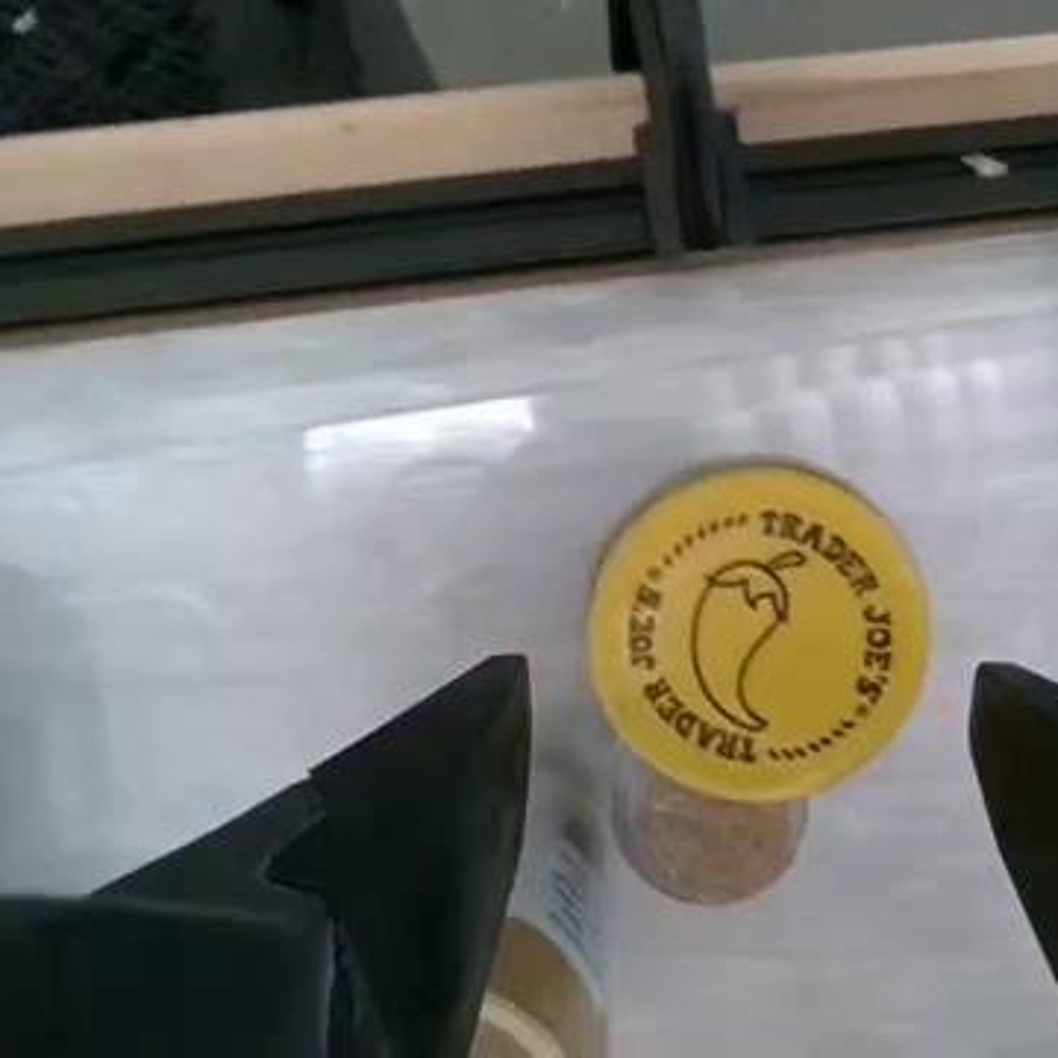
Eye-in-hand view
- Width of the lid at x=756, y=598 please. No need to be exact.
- The lid at x=756, y=598: about 0.05 m.
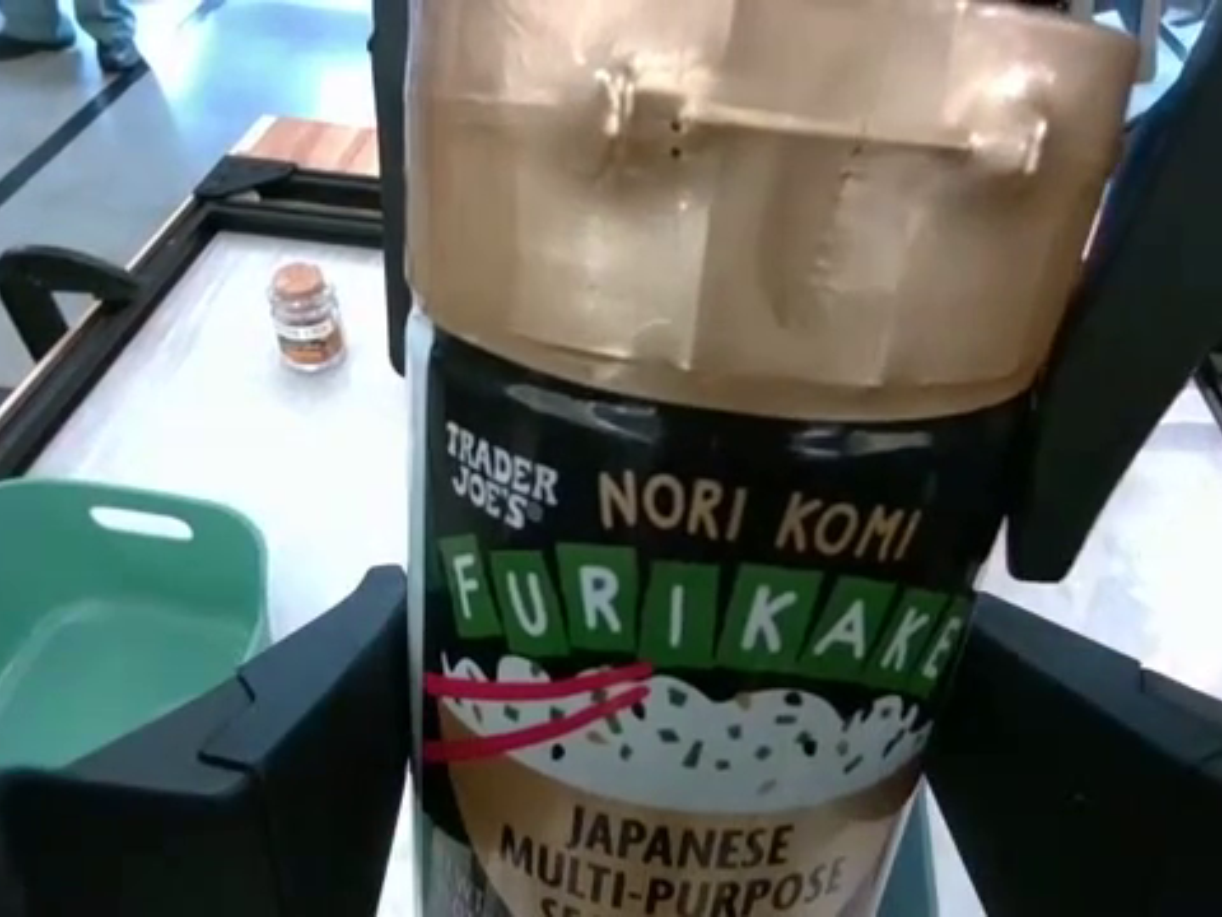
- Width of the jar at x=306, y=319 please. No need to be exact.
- The jar at x=306, y=319: about 0.04 m.
